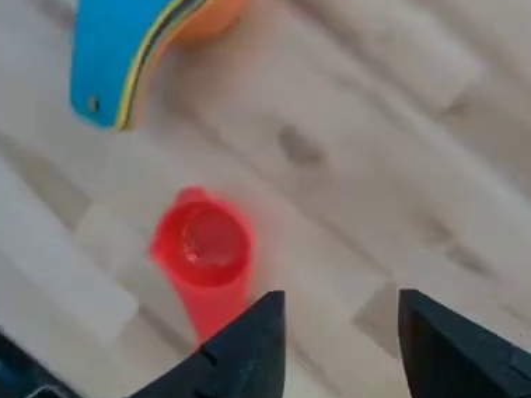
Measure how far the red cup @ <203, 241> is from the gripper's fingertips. About 19.8 centimetres
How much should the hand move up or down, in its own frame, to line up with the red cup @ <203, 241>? Down: 5.3 centimetres
